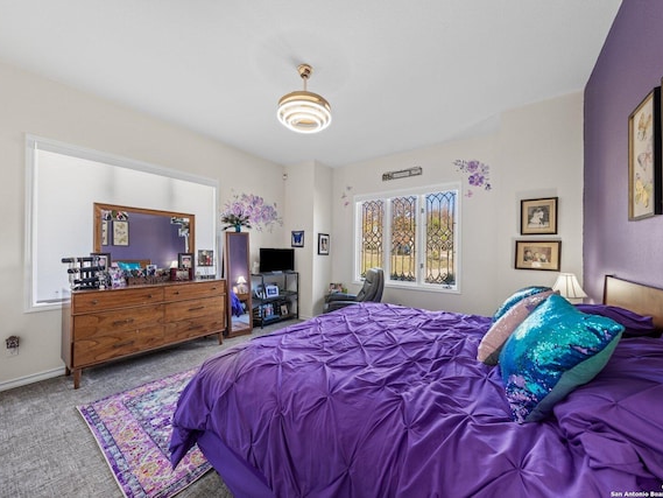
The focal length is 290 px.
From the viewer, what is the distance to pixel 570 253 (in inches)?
108

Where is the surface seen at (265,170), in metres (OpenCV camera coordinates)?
(-1.08, -1.29, 4.72)

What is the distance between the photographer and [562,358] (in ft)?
2.87

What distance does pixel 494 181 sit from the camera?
351 centimetres

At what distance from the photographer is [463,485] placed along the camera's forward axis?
2.54ft

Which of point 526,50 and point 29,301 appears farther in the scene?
point 29,301

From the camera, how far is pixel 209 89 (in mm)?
2761

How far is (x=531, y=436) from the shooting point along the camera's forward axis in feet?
2.84

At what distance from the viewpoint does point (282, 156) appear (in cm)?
461

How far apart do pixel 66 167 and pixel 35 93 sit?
2.11 feet

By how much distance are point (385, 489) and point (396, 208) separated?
3946 millimetres

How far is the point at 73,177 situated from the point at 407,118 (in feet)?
11.6

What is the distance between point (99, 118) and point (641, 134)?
438 cm

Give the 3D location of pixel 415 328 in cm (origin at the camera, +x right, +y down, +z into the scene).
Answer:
(60, 56, 201)

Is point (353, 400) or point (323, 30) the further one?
point (323, 30)

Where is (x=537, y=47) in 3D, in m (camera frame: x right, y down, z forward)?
(1.56, -1.52, 2.11)

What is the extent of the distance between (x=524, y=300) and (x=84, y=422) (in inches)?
115

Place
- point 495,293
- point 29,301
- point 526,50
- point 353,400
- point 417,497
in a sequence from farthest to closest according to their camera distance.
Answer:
point 495,293, point 29,301, point 526,50, point 353,400, point 417,497

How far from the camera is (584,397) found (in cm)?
83

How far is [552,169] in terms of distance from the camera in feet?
9.18

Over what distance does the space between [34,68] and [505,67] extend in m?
4.04

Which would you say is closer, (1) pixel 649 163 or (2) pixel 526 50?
(1) pixel 649 163

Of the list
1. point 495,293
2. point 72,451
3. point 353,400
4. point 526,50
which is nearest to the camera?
point 353,400
